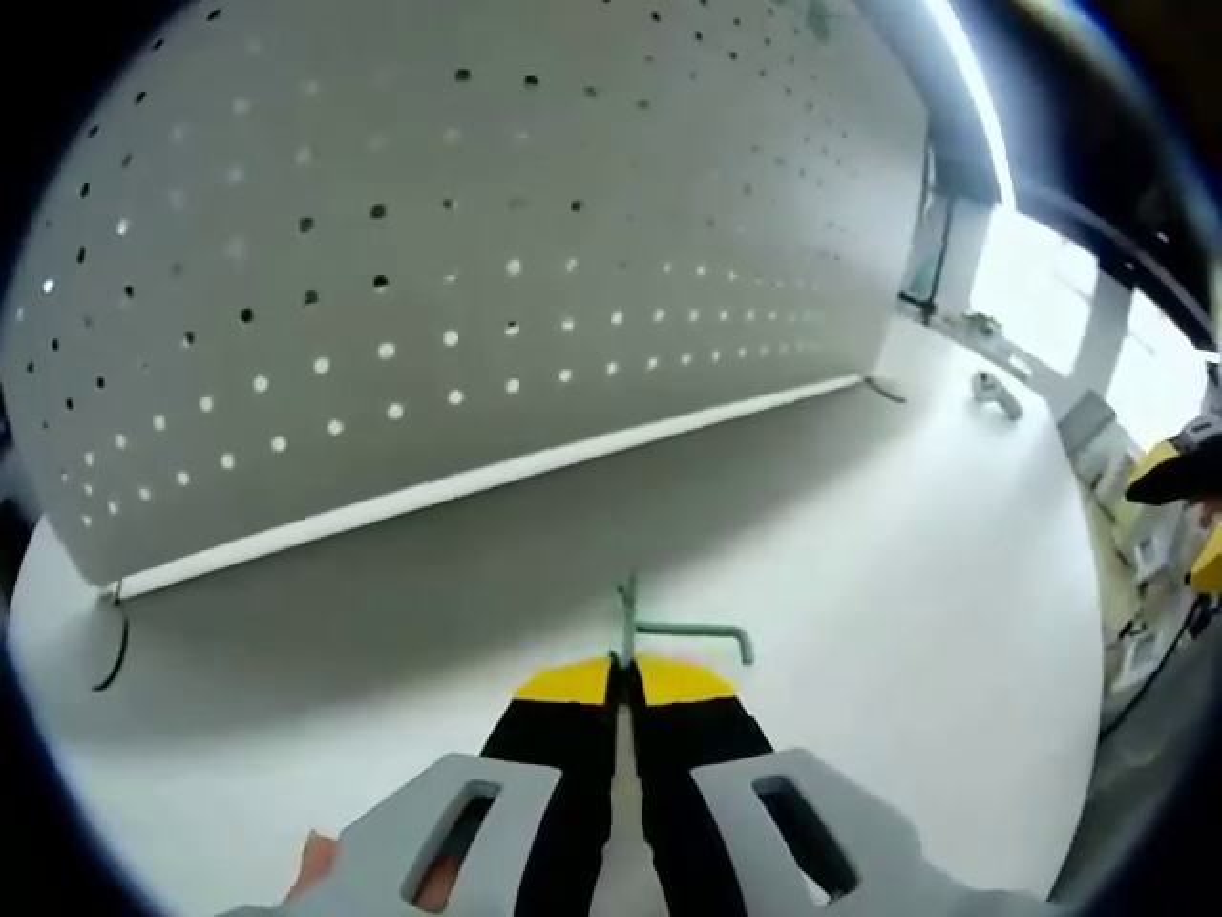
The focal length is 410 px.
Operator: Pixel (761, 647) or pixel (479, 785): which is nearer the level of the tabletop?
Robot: pixel (761, 647)
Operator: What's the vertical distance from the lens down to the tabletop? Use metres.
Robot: 0.125 metres
